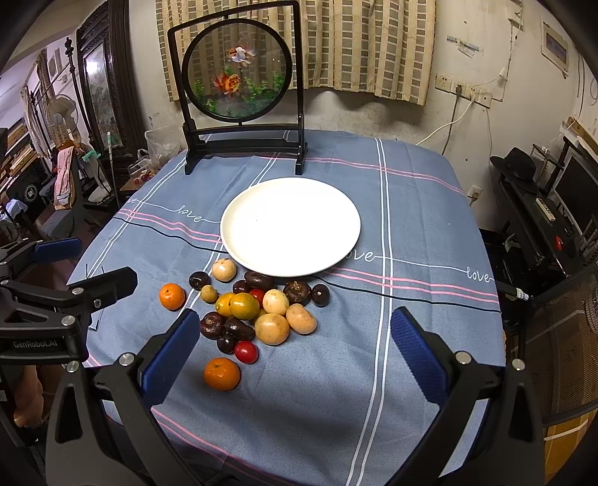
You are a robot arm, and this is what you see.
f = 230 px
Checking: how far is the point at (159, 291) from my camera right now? ~35.8 cm
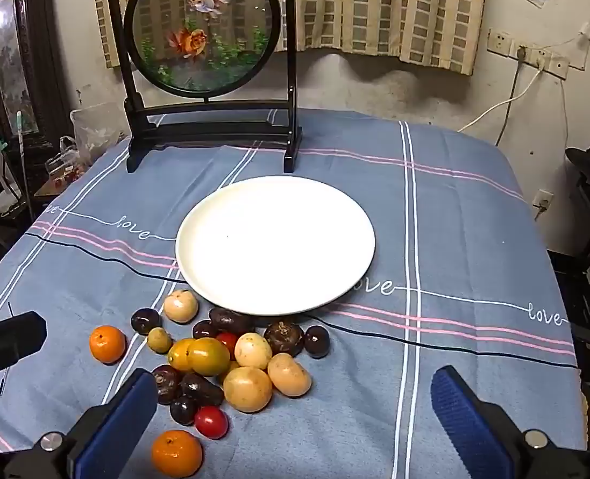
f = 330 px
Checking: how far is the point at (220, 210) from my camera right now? ~49.0 cm
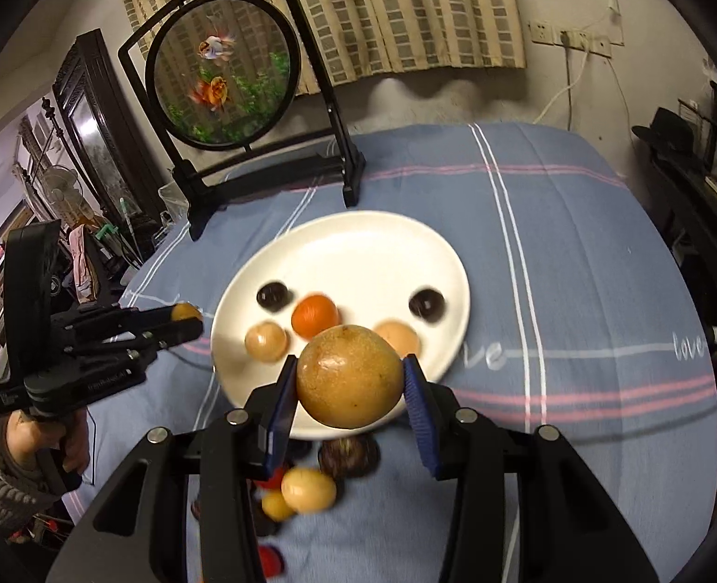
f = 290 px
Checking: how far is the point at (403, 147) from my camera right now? ~48.0 cm
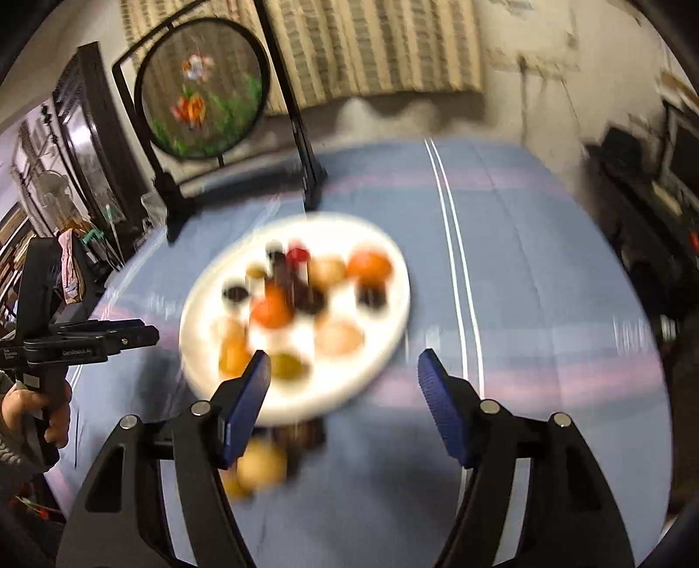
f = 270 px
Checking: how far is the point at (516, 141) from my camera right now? ~79.7 cm
